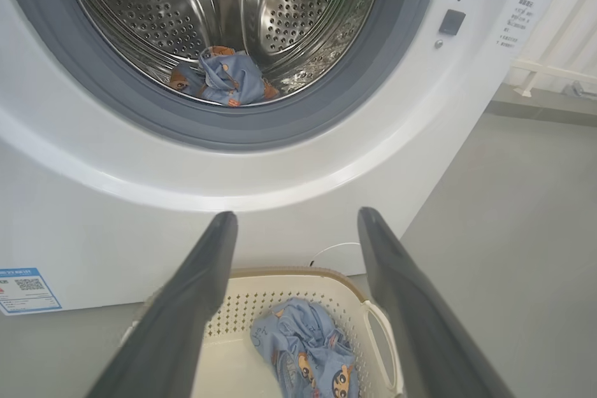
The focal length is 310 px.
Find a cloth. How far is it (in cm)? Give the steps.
Position in the image: (298, 339)
Opposite edges: (275, 375), (344, 335)
Size in pixels = √((344 - 275)² + (375 - 335)²) = 80 px
Actual size ≈ 11.1 cm
Distance from the camera = focal length · actual size / size in pixels = 310 · 11.1 / 80 = 43.0 cm
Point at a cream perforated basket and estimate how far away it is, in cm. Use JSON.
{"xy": [233, 373], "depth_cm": 44.1}
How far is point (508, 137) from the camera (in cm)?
128.6
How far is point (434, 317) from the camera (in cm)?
6.3
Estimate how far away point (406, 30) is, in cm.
29.8
